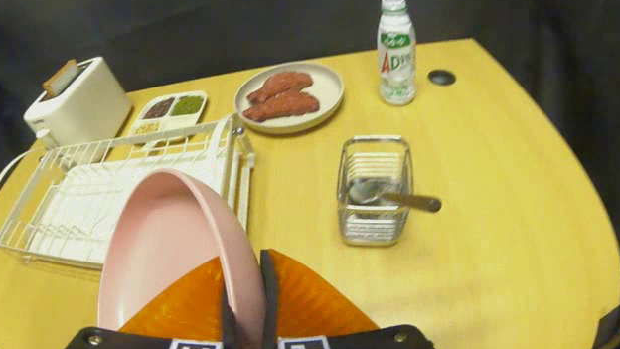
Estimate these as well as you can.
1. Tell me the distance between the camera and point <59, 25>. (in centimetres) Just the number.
55.3
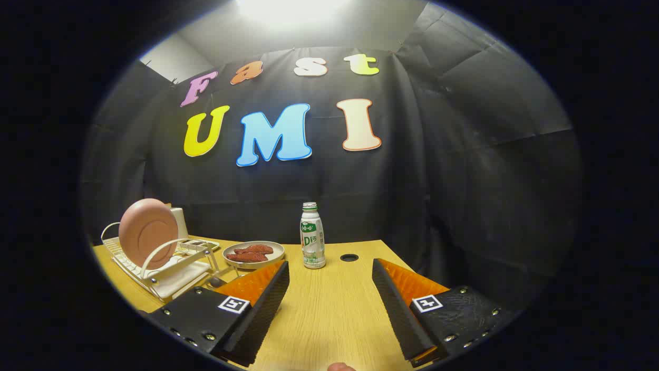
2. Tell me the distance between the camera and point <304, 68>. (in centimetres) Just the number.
73.3
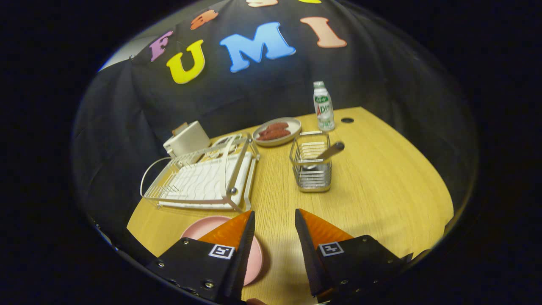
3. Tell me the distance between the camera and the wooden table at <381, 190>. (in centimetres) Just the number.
20.1
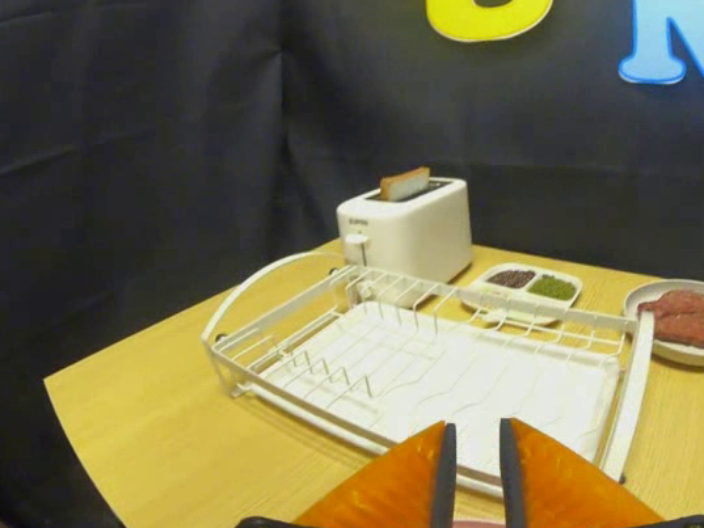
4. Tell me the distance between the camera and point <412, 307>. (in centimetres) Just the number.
60.1
